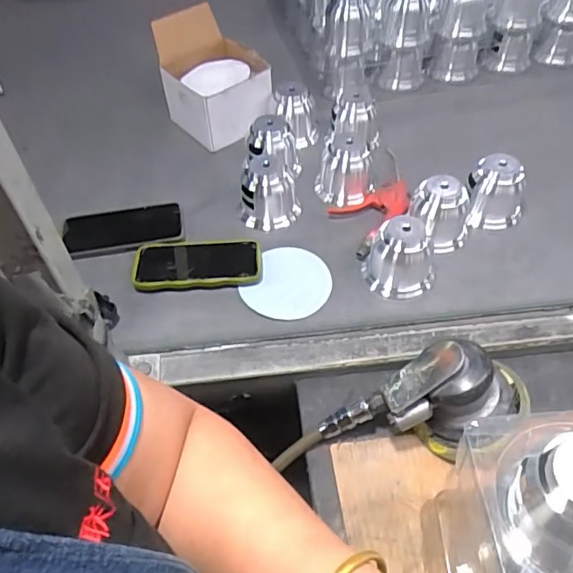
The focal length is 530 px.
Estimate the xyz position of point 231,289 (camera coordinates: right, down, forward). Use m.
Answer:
(-0.071, 0.004, 0.697)

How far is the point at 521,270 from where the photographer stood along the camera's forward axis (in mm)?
718

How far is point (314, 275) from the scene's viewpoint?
70.4 cm

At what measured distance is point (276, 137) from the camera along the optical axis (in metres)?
0.81

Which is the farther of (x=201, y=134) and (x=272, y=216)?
(x=201, y=134)

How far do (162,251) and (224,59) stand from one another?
417 mm

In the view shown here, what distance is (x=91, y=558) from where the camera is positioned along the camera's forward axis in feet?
0.64

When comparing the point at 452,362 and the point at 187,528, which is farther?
the point at 452,362

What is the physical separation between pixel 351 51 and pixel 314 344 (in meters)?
0.59

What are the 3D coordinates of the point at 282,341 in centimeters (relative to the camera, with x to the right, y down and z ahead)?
(-0.5, 6.7, 64.2)

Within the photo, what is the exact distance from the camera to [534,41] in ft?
3.39

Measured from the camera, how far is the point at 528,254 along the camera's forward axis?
0.73 metres

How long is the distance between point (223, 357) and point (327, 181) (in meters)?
0.32

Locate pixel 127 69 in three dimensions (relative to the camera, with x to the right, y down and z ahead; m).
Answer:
(-0.367, -0.502, 1.237)

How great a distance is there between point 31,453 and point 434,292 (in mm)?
594

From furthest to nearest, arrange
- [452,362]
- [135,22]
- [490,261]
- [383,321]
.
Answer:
[135,22] > [490,261] > [383,321] > [452,362]

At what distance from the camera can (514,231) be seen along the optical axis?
756 mm

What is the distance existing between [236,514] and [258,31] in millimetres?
1214

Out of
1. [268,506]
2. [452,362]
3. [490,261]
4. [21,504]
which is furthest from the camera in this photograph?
[490,261]

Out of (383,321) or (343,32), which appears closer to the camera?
(383,321)

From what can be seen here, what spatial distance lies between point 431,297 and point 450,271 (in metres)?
0.06

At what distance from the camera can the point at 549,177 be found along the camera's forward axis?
80.3 cm

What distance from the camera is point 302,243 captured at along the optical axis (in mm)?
766
